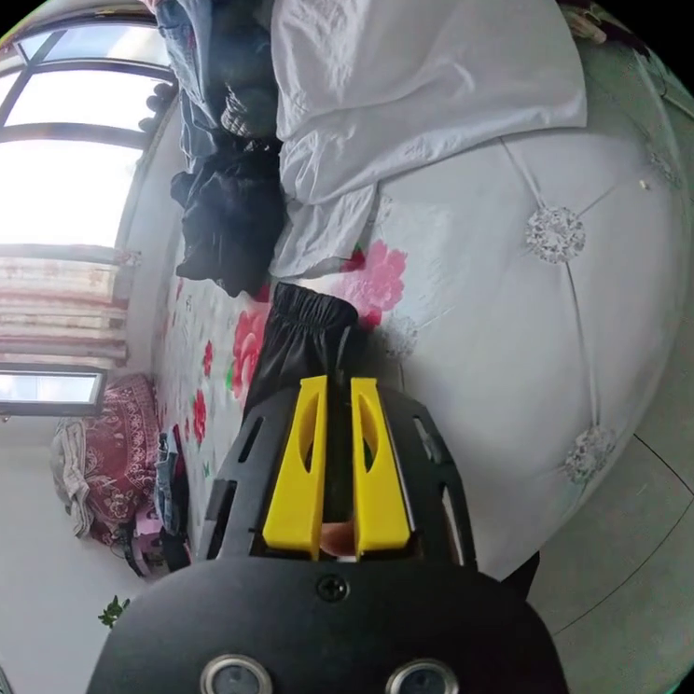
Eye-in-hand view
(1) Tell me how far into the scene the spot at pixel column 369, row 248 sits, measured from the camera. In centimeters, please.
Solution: 20.8cm
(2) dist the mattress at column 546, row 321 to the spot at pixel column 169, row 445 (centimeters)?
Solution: 95.0cm
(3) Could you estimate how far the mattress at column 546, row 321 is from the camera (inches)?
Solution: 4.3in
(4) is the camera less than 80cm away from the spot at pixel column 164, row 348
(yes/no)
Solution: No
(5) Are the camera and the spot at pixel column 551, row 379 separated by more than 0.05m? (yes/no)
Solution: Yes
